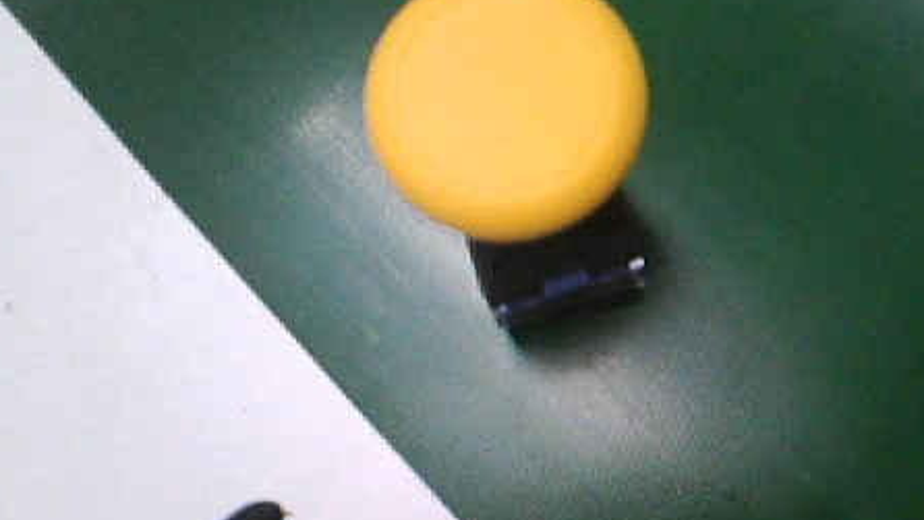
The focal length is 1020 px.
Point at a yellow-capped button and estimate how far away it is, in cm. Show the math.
Location: (508, 81)
Opposite edges: (411, 197), (606, 2)
Size in the image = sqrt((606 - 411)**2 + (197 - 2)**2) = 276 px
True size ~ 2.8 cm
Depth = focal length * true size / size in the image = 1020 * 2.8 / 276 = 10.3 cm
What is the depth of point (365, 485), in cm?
26.9
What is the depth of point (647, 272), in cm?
20.7
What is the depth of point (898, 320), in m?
0.203
